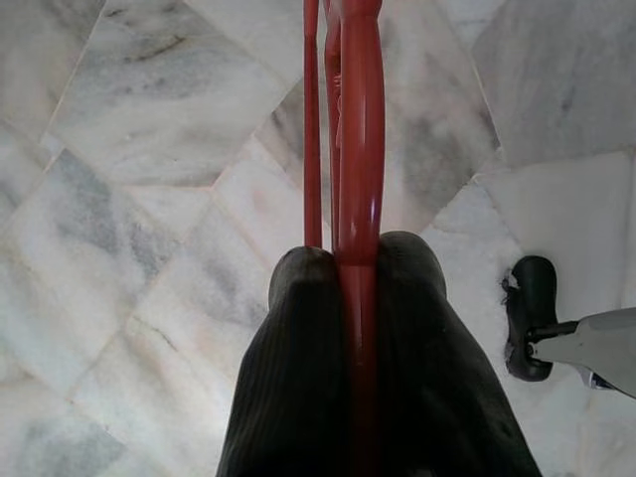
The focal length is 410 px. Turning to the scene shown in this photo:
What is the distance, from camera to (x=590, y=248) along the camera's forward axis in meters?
0.61

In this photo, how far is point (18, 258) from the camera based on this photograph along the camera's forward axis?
0.69m

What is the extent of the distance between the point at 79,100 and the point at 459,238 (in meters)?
0.66

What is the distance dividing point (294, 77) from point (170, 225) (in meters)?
0.31

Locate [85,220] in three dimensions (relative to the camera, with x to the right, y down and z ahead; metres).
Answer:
(-0.397, -0.032, 0.680)

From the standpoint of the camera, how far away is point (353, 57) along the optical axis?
78 millimetres

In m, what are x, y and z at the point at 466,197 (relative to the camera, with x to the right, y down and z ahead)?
(0.224, -0.065, 0.625)

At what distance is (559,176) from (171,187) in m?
0.61

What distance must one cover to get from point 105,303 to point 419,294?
72.8 centimetres

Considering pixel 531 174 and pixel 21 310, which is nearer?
pixel 531 174

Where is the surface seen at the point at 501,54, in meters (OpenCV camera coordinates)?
(0.275, -0.283, 0.616)

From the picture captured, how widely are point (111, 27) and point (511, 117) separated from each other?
65.9 centimetres

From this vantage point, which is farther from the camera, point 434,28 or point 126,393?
point 126,393

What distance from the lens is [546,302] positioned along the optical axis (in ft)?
1.96

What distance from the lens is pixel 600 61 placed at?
0.61m

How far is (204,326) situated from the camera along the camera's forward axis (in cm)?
66.9

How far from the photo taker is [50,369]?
27.38 inches

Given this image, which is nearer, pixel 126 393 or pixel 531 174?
pixel 531 174

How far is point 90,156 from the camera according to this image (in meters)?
0.68

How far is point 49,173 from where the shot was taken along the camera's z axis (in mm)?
682

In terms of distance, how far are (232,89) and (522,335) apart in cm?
58.6
